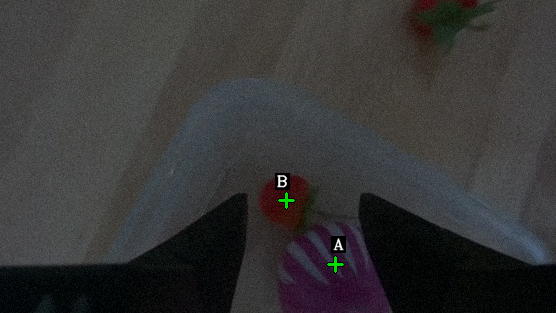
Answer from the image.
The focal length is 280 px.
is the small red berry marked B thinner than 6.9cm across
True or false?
true
